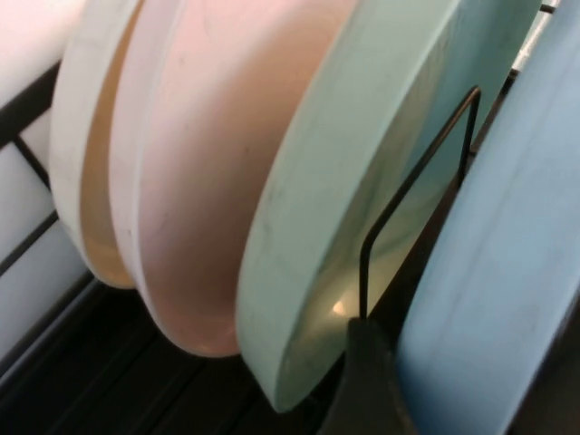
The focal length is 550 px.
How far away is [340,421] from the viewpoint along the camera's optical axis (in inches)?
3.01

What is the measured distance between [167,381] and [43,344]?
0.208ft

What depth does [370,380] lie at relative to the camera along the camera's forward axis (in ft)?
0.29

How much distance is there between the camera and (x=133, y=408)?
0.783ft

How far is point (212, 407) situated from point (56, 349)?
0.261ft

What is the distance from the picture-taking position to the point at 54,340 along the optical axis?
0.852ft

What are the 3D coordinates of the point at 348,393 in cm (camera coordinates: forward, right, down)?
(8.4, 1.0, 2.6)

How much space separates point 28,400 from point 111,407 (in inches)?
1.49

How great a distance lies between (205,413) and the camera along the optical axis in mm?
237

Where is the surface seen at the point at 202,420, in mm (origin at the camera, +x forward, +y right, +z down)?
(235, -35, 84)

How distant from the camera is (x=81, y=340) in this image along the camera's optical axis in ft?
0.85

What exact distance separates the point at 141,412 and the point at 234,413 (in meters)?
0.04

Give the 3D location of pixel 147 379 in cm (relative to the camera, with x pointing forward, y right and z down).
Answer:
(24.6, -6.1, 6.9)

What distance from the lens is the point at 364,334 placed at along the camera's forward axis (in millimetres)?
106

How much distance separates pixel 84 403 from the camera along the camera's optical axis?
0.788 ft

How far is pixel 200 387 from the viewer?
0.24 meters

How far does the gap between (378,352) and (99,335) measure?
195 millimetres
